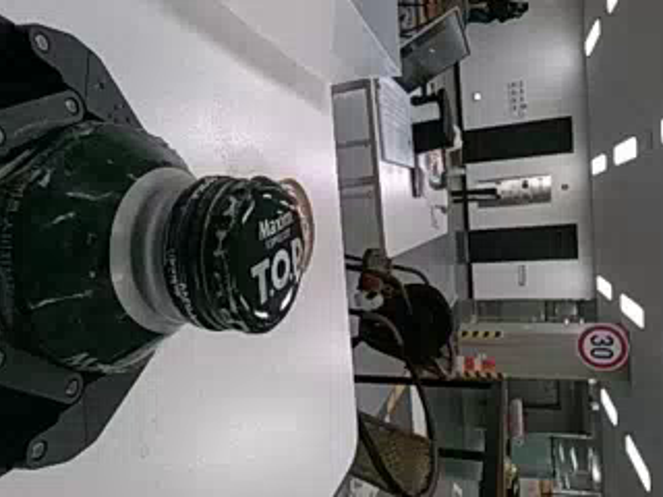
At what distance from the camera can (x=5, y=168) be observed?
106 millimetres

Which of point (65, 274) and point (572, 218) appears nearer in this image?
point (65, 274)

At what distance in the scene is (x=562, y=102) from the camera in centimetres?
657.4

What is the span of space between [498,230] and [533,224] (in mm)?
541

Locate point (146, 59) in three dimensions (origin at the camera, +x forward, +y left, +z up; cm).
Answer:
(27.0, 11.1, 11.4)

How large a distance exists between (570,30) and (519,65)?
85.5 centimetres

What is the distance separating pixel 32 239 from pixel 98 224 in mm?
14

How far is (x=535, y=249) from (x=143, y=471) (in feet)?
24.903

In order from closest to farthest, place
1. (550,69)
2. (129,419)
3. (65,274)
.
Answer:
(65,274)
(129,419)
(550,69)

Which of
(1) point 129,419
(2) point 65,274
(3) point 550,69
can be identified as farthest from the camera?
(3) point 550,69

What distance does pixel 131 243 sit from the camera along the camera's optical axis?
0.350 ft

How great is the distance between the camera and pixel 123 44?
0.835ft

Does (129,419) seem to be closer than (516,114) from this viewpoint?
Yes

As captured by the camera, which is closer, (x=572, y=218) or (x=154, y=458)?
(x=154, y=458)

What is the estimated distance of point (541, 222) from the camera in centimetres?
698.9

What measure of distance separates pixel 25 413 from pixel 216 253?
0.066 metres

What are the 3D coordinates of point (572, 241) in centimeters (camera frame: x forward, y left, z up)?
(689.0, -377.4, 11.3)

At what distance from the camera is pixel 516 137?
675.5 centimetres

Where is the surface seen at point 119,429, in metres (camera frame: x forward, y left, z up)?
(0.238, 0.111, -0.095)

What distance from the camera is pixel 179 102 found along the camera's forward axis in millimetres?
296

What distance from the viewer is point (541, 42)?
6527 mm

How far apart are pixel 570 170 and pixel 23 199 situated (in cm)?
767.6

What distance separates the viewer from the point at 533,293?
7.221 metres
